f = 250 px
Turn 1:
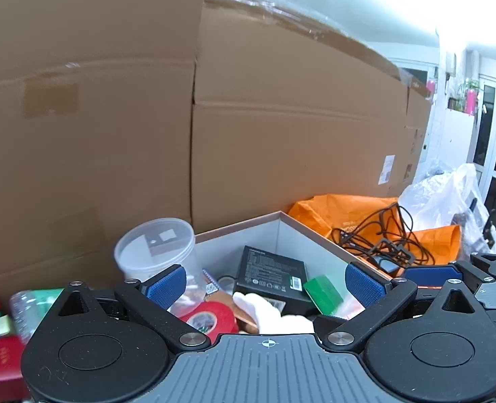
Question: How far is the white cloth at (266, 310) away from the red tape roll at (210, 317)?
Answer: about 0.06 m

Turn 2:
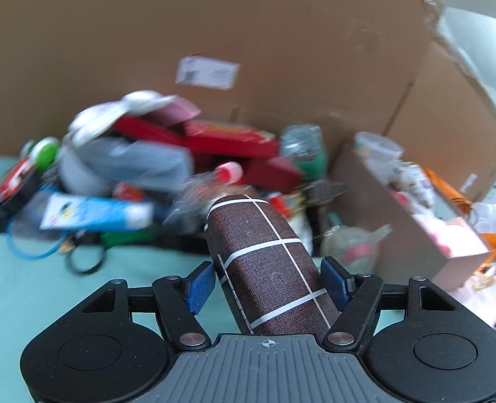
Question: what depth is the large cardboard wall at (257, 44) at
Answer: about 0.32 m

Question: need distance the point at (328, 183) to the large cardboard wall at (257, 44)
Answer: about 0.24 m

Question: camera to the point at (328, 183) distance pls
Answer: about 0.37 m

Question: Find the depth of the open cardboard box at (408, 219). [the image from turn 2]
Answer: about 0.31 m

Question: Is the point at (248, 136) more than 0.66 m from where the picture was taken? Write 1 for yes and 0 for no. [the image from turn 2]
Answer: 0

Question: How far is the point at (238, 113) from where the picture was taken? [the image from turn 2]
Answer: about 0.39 m

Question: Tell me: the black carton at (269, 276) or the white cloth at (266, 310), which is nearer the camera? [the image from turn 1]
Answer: the white cloth

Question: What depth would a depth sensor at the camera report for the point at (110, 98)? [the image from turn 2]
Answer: about 0.32 m

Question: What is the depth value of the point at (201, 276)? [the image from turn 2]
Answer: about 0.12 m

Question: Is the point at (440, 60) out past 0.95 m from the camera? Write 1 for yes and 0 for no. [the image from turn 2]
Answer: 0

